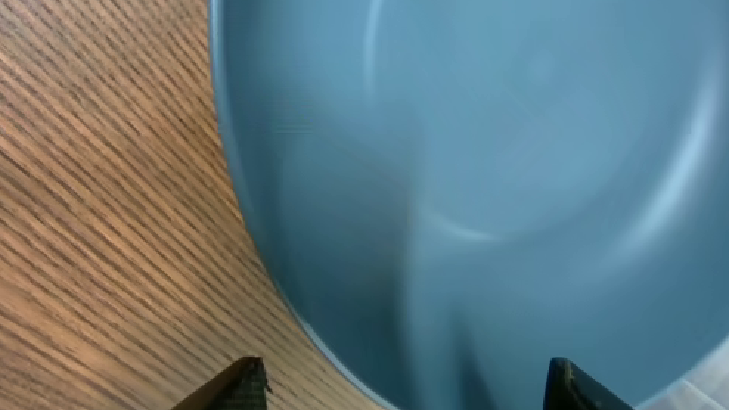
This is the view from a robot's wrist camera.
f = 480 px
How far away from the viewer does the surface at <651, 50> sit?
16 cm

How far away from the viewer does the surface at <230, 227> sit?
13 cm

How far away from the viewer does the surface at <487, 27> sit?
14 cm

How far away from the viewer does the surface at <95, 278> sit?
12 cm

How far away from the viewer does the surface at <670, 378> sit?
15 cm

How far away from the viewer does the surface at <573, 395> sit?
8 cm

